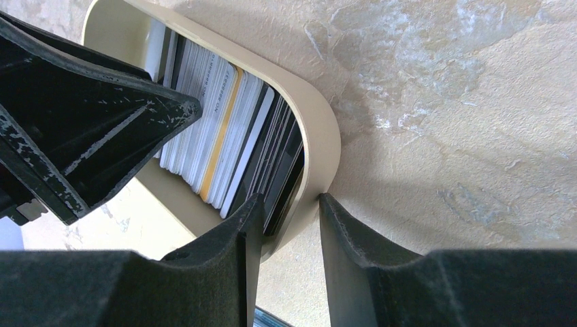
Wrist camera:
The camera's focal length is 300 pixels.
Straight-line distance, the spot at pixel (290, 172) to the spot at pixel (171, 274)?
[A] 10.7 centimetres
[B] 32.0 centimetres
[C] 6.2 centimetres
[D] 18.5 centimetres
=> [A] 10.7 centimetres
Could you estimate how far the spot at pixel (306, 135) is from the camera?
[A] 24.2 centimetres
[B] 5.9 centimetres
[C] 11.9 centimetres
[D] 2.9 centimetres
=> [C] 11.9 centimetres
How far is the spot at pixel (298, 266) from where the picture was taken?
[A] 18.8 centimetres
[B] 8.7 centimetres
=> [A] 18.8 centimetres
Please determine how far apart the spot at pixel (35, 300) and the spot at pixel (227, 69) are.
[A] 6.6 centimetres
[B] 14.5 centimetres
[C] 3.0 centimetres
=> [B] 14.5 centimetres
The spot at pixel (35, 300) — depth?
[A] 3.1 centimetres
[B] 4.4 centimetres
=> [A] 3.1 centimetres
Check whether the spot at pixel (171, 274) lies at a greater depth than the spot at pixel (218, 116).
[A] No
[B] Yes
=> [A] No
I'd like the distance from the camera to the spot at pixel (290, 172).
[A] 6.8 centimetres
[B] 14.8 centimetres
=> [B] 14.8 centimetres
Based on this photo, what's the distance between the spot at pixel (306, 135) and the spot at pixel (218, 116)?
[A] 14.5 centimetres
[B] 7.0 centimetres
=> [B] 7.0 centimetres
